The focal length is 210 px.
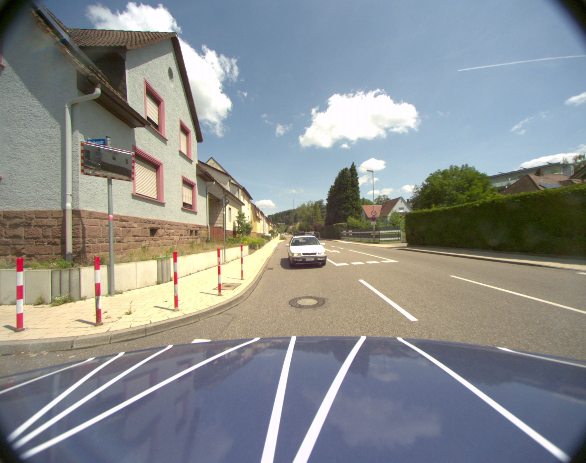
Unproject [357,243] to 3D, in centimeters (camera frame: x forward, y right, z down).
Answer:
(2467, 754, 116)

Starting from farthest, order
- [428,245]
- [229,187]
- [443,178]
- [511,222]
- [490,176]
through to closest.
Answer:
[490,176] → [443,178] → [229,187] → [428,245] → [511,222]

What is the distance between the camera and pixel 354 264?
1004cm

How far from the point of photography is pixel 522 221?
8.96 metres

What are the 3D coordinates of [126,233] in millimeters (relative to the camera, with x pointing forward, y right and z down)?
(6691, -5468, -19)

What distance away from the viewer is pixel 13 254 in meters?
4.98

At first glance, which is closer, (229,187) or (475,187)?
(229,187)

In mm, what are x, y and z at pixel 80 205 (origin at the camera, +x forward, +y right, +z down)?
(5228, -5427, -710)

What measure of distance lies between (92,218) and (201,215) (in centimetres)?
770

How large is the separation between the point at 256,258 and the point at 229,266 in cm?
340

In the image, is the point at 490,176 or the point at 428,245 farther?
the point at 490,176

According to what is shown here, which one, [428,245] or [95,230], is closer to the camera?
[95,230]

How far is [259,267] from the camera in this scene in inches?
379

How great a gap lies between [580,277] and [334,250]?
1295cm

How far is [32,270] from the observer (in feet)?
16.3

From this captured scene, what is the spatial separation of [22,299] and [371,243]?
24055 mm

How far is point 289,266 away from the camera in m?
9.62

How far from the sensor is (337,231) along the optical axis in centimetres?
3688

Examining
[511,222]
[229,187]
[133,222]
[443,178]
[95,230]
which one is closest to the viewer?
[95,230]

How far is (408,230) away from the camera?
16517mm

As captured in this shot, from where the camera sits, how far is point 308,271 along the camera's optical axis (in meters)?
8.91

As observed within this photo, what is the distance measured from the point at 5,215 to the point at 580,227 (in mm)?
17543

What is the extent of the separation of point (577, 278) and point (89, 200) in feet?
45.2
